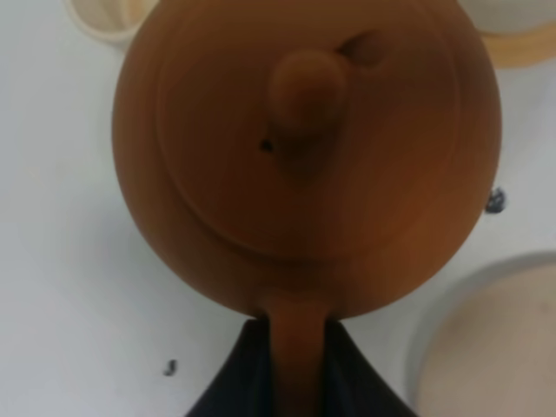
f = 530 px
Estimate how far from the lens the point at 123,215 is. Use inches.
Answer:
11.6 inches
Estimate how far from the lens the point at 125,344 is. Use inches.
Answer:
11.6 inches
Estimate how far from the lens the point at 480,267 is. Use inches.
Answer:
8.0 inches
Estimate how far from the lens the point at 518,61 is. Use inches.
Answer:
7.7 inches
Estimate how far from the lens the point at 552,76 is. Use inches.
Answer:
7.6 inches
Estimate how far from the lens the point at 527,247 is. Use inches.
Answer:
7.7 inches
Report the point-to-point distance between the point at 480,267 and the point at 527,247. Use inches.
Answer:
0.7 inches
